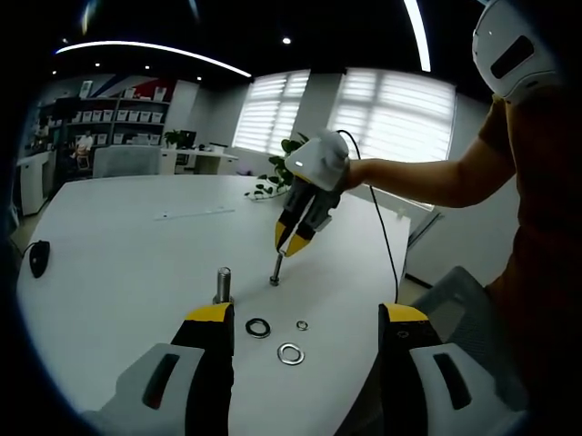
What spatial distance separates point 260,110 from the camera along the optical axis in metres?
3.447

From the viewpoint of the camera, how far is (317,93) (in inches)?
101.59

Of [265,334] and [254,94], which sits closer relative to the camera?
[265,334]

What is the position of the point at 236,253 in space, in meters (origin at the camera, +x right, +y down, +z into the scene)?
(-0.140, 0.067, 0.415)

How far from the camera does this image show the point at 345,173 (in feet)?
0.849

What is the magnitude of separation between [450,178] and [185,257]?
20.52 inches

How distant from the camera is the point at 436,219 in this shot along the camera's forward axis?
0.765 meters

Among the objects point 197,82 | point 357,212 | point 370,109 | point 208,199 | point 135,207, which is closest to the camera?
point 135,207

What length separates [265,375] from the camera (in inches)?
6.80

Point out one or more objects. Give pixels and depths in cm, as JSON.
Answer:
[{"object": "large bolt", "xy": [222, 284], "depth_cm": 23.5}, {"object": "small bolt", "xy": [275, 276], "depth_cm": 34.4}, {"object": "loose washers", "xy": [258, 327], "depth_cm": 24.4}]

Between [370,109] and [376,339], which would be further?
[370,109]

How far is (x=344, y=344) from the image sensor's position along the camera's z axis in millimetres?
247

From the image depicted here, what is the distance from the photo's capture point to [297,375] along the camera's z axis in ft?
0.598

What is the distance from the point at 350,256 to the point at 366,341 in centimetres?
33.5

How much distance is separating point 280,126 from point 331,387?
11.951 ft

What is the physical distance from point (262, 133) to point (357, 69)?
2187 millimetres

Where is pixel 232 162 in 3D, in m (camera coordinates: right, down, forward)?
(-1.192, -1.116, 3.177)

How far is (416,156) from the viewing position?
6.473 ft
